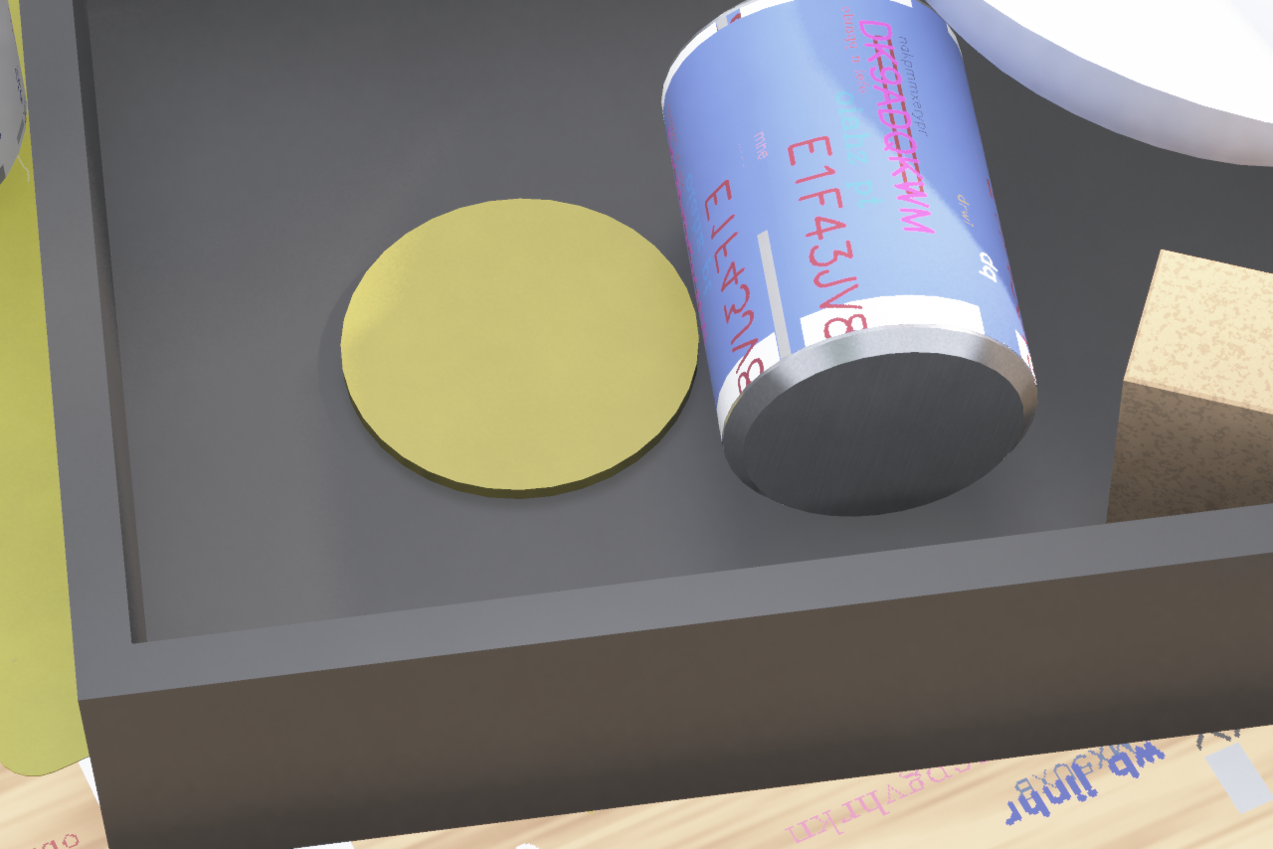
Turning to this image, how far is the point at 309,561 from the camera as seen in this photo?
1.136 m

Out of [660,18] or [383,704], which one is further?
[660,18]

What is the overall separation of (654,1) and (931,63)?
0.117 m

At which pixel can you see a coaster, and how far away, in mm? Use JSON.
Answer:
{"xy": [519, 348], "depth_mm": 1166}

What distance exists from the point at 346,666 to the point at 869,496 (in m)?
0.155

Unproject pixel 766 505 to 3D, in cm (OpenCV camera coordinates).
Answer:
(3.1, 1.9, 114.3)

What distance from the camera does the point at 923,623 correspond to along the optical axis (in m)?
1.053

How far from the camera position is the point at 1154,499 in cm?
111.2

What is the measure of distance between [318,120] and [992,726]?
0.247m

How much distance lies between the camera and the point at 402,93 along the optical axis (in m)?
1.216

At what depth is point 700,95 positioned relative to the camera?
3.737 feet

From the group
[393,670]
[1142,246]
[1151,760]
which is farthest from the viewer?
[1142,246]

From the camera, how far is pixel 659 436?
3.782 feet

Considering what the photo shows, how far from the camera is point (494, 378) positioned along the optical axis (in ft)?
3.808

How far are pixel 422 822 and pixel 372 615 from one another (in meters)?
0.072

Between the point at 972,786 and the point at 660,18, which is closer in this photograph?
the point at 972,786

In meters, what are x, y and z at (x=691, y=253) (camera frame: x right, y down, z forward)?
(0.013, -0.041, 1.135)

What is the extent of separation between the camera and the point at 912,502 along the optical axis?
113.4cm
